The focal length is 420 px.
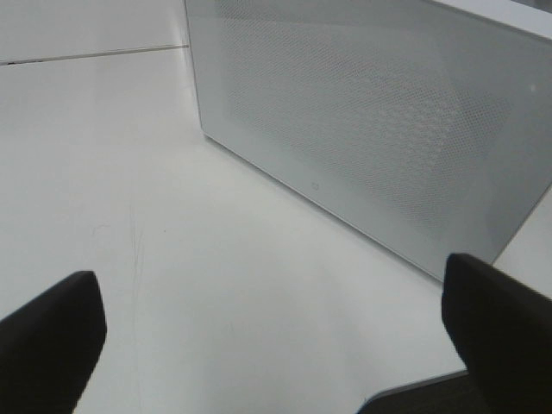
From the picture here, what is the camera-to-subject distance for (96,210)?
46.3 cm

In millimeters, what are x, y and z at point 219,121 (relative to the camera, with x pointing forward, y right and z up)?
(499, -64, 79)

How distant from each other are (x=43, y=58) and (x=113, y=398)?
548 mm

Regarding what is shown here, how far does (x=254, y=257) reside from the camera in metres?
0.43

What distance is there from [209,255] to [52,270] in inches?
5.85

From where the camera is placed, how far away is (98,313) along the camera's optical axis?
4.67 inches

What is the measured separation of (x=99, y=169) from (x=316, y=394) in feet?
1.14

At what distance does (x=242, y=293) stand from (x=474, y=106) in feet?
0.83

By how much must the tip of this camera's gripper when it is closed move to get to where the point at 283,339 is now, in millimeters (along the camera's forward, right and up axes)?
(250, 8, -100)

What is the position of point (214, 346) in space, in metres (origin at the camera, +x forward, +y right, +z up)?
(0.365, -0.051, -0.135)

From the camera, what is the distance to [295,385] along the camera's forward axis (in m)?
0.34

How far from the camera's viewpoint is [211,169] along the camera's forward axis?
0.51 meters

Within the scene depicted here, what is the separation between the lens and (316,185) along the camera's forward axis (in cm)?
44.3

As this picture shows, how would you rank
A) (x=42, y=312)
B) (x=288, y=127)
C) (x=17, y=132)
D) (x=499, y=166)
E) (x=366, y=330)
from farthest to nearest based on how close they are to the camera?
(x=17, y=132), (x=288, y=127), (x=366, y=330), (x=499, y=166), (x=42, y=312)

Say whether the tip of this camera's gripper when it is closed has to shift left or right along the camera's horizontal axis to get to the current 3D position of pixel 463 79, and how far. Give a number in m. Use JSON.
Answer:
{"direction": "right", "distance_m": 0.118}

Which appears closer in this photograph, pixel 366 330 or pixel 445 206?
pixel 445 206

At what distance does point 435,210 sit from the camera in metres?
0.35

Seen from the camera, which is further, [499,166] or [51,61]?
[51,61]

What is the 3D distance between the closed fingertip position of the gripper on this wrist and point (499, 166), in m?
0.23

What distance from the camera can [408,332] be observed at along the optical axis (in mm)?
378

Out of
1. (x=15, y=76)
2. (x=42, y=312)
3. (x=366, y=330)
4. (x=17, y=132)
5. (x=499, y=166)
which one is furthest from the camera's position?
(x=15, y=76)

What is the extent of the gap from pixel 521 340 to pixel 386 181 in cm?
28.6

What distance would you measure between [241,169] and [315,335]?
22.1 centimetres

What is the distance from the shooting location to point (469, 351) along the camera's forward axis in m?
0.11

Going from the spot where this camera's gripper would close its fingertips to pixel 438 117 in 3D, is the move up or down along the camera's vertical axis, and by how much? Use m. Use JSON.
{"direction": "up", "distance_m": 0.080}

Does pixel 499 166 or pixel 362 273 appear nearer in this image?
pixel 499 166

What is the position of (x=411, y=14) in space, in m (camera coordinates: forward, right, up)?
(0.265, 0.085, 0.108)
